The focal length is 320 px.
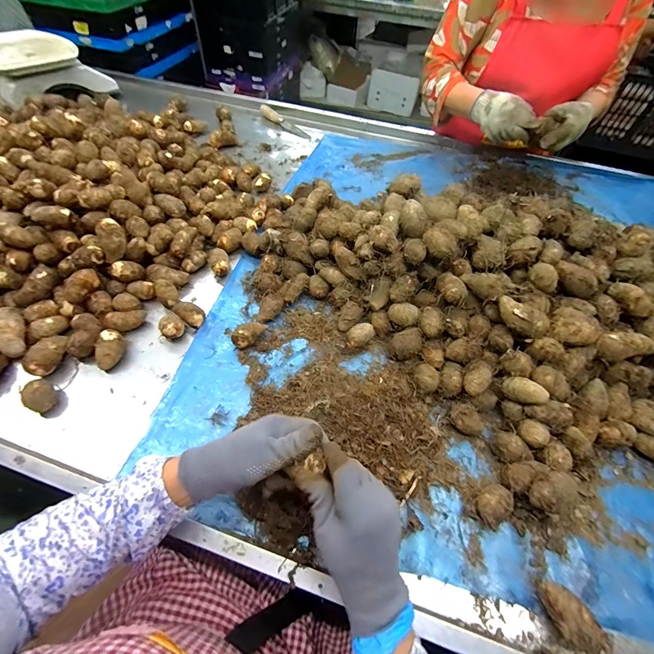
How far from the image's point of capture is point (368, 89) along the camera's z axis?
7.383 feet

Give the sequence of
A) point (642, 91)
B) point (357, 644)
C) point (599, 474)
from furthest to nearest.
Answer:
point (642, 91)
point (599, 474)
point (357, 644)

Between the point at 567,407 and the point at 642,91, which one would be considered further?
the point at 642,91

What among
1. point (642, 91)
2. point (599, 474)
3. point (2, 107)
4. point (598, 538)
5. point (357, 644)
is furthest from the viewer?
point (642, 91)

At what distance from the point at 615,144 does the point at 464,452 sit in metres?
1.761

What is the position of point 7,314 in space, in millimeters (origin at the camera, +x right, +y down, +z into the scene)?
(-454, -18, 450)

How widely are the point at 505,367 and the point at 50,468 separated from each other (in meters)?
0.603

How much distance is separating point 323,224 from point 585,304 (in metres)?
0.425

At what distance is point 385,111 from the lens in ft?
7.370

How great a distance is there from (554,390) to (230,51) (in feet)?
7.153

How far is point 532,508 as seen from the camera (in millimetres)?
380

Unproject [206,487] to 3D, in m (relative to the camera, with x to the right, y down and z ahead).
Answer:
(-0.113, 0.150, 0.297)

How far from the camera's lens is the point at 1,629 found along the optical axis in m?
0.236

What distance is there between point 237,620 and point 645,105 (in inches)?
83.38

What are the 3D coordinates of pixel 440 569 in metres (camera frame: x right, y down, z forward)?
(0.128, 0.273, 0.356)

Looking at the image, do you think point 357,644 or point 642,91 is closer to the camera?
point 357,644

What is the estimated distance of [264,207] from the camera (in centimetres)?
67.1

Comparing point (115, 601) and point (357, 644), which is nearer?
point (357, 644)

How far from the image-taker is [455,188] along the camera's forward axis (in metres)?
0.534

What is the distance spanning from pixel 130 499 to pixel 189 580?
0.650ft

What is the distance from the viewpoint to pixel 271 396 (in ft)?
1.487

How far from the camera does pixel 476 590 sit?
1.151 feet

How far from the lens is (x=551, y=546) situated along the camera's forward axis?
0.378m
